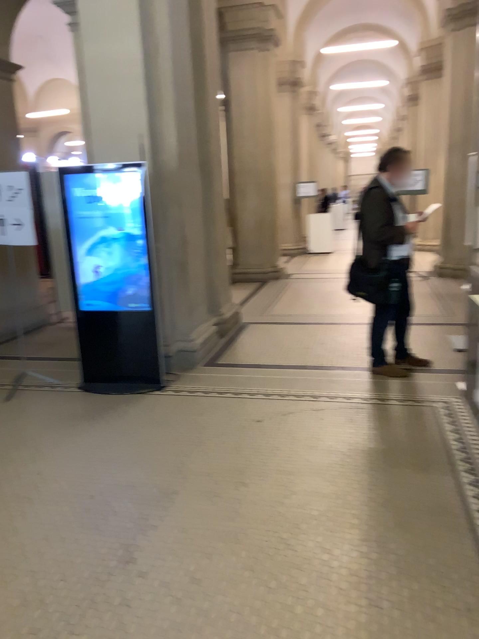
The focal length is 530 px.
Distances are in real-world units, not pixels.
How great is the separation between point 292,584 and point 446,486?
1082 millimetres

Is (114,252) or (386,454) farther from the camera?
(114,252)

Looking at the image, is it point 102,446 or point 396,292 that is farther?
point 396,292

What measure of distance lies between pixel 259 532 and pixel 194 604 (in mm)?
506

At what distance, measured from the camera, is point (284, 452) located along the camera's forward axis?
321 centimetres

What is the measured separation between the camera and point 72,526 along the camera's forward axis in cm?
256

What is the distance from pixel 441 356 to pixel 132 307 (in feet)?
8.87

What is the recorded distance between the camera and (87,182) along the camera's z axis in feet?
13.9

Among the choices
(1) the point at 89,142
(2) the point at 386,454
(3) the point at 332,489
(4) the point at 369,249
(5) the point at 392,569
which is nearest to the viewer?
(5) the point at 392,569

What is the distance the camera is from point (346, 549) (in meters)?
2.31

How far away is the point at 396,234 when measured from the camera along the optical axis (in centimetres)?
403

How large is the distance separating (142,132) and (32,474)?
2900 millimetres

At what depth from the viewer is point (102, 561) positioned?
2305mm

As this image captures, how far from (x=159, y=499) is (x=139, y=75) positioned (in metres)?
3.45

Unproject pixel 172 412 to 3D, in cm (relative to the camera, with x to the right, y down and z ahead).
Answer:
(-51, 70, 391)

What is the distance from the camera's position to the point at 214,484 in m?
2.88

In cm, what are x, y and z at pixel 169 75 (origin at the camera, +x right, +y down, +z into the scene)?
(-62, -211, 459)

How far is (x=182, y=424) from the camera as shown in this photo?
368 centimetres

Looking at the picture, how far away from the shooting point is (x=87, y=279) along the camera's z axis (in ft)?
14.4

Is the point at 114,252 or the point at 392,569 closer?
the point at 392,569

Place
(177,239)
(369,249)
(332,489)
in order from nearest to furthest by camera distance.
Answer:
(332,489) → (369,249) → (177,239)

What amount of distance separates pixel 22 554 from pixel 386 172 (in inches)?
140

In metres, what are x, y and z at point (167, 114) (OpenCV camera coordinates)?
(-0.64, -1.77, 4.61)
